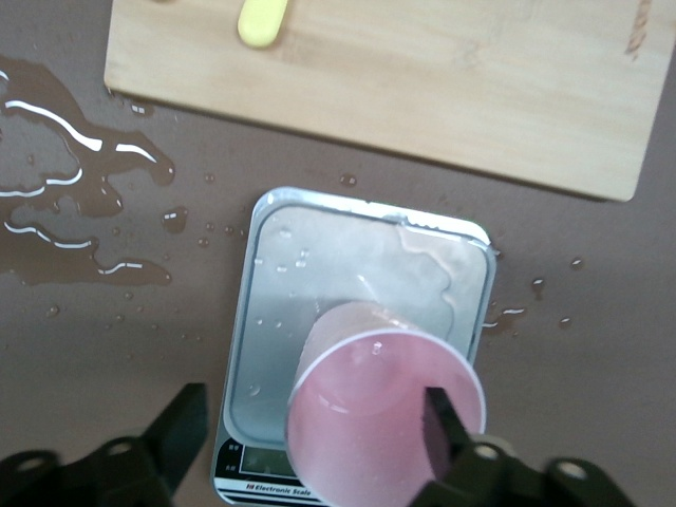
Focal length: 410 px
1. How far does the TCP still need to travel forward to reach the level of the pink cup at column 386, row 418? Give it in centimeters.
That'd be 4.6 cm.
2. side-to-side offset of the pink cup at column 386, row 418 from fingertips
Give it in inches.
Should be 1.3 in right.
